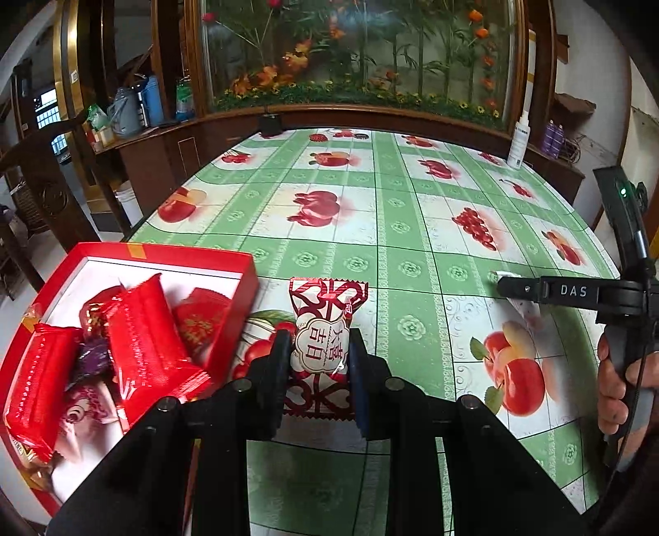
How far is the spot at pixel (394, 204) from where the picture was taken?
Depth: 32.0 cm.
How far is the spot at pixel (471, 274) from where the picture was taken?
Depth: 22.5 cm.
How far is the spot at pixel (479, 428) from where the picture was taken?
Depth: 5.1 cm.
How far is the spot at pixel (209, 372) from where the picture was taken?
Depth: 12.6 cm.
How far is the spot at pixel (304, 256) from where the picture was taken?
Depth: 24.9 cm.
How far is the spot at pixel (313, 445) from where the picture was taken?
Depth: 12.7 cm.
